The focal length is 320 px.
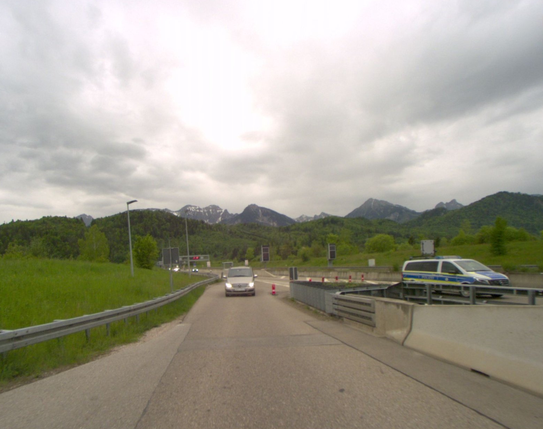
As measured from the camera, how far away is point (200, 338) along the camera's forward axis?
25.1ft

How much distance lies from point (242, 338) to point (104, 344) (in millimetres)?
3418

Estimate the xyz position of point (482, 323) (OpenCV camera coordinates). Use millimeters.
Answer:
(3011, 1591, 4762)

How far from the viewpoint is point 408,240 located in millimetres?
76180

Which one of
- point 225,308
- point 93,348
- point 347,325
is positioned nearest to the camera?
point 93,348

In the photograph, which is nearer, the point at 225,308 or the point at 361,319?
the point at 361,319

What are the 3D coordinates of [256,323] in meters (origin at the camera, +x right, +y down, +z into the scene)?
(-0.52, 3.47, 9.75)

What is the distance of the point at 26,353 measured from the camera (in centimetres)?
449

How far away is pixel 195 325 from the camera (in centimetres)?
981

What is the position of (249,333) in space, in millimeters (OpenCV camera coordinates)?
(-605, 3218, 8236)

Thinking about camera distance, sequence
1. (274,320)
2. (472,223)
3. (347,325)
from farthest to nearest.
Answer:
(472,223), (274,320), (347,325)

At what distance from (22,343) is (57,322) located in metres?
3.22

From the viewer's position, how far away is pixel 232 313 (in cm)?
1233

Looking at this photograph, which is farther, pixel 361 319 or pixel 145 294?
pixel 145 294

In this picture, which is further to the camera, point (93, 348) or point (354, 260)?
point (354, 260)

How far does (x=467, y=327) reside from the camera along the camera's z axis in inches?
196

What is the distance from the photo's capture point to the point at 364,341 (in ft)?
23.7

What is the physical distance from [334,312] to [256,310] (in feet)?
13.1

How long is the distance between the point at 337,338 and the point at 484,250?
54.2 meters

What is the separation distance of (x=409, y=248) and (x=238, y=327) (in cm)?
7274

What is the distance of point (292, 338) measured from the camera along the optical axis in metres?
7.55

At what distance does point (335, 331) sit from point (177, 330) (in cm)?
463

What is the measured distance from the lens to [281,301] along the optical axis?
1677 centimetres
